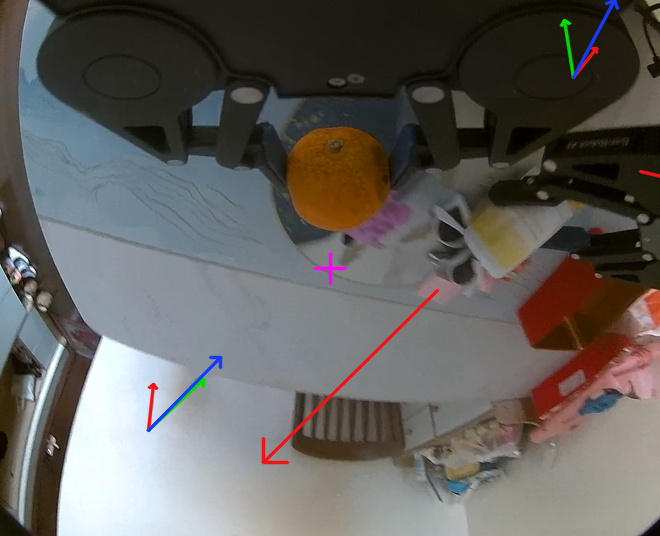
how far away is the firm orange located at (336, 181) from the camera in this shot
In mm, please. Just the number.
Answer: 120
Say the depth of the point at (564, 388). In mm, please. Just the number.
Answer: 552
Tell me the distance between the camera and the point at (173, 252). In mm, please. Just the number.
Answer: 301
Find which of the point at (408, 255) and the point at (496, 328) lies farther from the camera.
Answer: point at (496, 328)
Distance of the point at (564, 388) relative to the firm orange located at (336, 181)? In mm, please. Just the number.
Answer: 796
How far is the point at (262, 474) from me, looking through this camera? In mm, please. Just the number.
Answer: 867
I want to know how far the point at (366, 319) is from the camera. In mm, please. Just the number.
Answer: 387
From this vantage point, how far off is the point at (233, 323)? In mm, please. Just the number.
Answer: 387
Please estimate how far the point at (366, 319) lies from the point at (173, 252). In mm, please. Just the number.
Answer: 248
